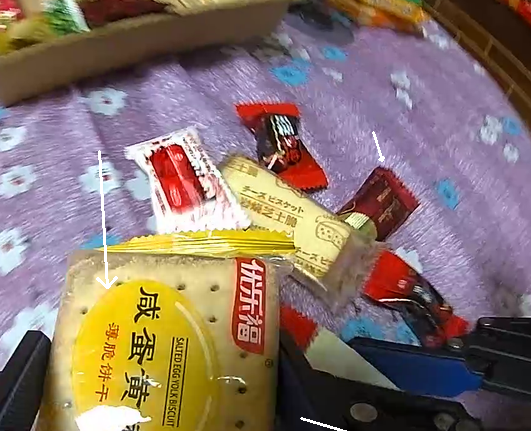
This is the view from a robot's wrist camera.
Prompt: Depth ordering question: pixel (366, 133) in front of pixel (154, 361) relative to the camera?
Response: no

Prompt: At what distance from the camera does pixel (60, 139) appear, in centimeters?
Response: 18 cm

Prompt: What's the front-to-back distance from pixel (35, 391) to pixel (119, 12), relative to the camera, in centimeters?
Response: 9 cm

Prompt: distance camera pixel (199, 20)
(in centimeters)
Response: 21 cm

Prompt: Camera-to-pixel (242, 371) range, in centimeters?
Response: 10 cm

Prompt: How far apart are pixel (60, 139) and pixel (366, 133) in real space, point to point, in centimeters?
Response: 19 cm

